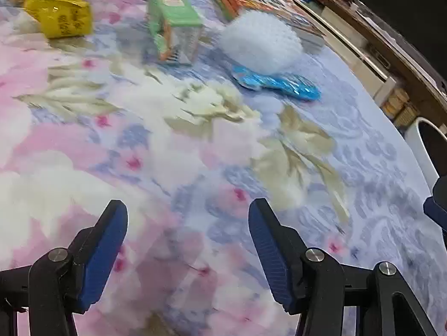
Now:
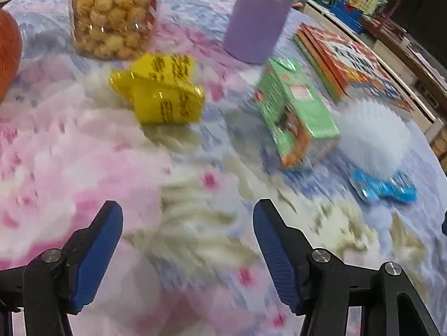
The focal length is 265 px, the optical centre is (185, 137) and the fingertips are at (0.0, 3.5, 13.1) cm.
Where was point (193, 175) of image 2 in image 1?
[76, 61]
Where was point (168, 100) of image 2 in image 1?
[62, 14]
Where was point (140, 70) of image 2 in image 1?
out of view
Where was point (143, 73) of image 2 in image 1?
out of view
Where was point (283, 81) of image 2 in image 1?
out of view
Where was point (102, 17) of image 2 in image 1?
out of view
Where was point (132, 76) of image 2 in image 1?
out of view
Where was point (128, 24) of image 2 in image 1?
out of view
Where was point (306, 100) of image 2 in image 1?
[176, 6]
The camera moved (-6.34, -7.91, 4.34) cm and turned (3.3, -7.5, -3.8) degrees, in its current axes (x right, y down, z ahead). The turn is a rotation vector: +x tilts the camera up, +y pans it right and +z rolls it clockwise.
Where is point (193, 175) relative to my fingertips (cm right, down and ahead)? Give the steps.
Match in image 1: (76, 61)
Lens distortion: too large to triangulate
Depth by eye ≈ 16.8 cm
Right of the camera = (x - centre x) · depth / focal length = (193 - 185) · 16.8 / 265 = 0.5 cm
Down from the camera = (y - centre y) · depth / focal length = (175 - 137) · 16.8 / 265 = 2.4 cm
From the fingertips = (right, down, depth) - fingertips = (0.5, 2.4, 16.8) - (0.0, 3.5, 13.1) = (0.5, -1.1, 3.7) cm
Would closing now pinch that exact spot? no
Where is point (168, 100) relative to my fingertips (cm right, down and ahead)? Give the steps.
Match in image 1: (62, 14)
Lens distortion: too large to triangulate
Depth by eye ≈ 17.6 cm
Right of the camera = (x - centre x) · depth / focal length = (168 - 185) · 17.6 / 265 = -1.1 cm
Down from the camera = (y - centre y) · depth / focal length = (100 - 137) · 17.6 / 265 = -2.5 cm
From the fingertips = (right, down, depth) - fingertips = (-1.1, -2.5, 17.6) - (0.0, 3.5, 13.1) = (-1.1, -6.0, 4.5) cm
Would closing now pinch that exact spot? no
